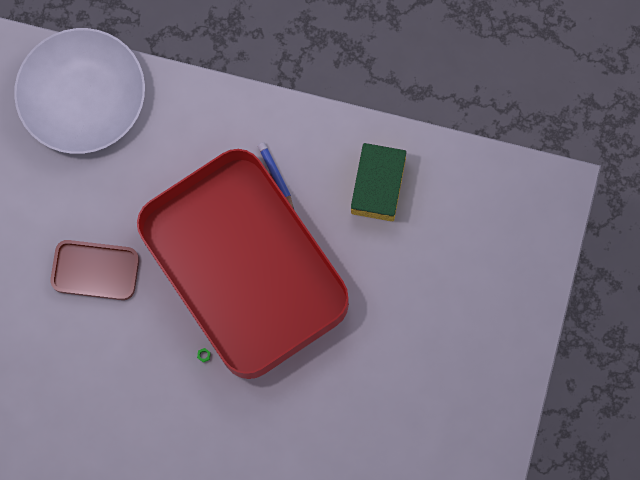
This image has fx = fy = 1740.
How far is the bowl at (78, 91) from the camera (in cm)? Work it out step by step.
Physical size ≈ 17.3 cm
Endpoints: (15, 91), (144, 91)
Apparent size = 144 − 15 = 129 px
Depth = focal length × physical size ÷ apparent size = 1740 × 17.3 ÷ 129 = 233.3 cm
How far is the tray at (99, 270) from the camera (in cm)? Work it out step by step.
Physical size ≈ 11.2 cm
Endpoints: (53, 265), (136, 275)
Apparent size = √((136 − 53)² + (275 − 265)²) = 84 px
Depth = focal length × physical size ÷ apparent size = 1740 × 11.2 ÷ 84 = 232.0 cm
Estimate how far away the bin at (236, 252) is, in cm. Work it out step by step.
Physical size ≈ 27.4 cm
Endpoints: (186, 177), (301, 349)
Apparent size = √((301 − 186)² + (349 − 177)²) = 207 px
Depth = focal length × physical size ÷ apparent size = 1740 × 27.4 ÷ 207 = 230.3 cm
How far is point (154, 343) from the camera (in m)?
2.280
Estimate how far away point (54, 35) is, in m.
2.337
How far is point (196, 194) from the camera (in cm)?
231.9
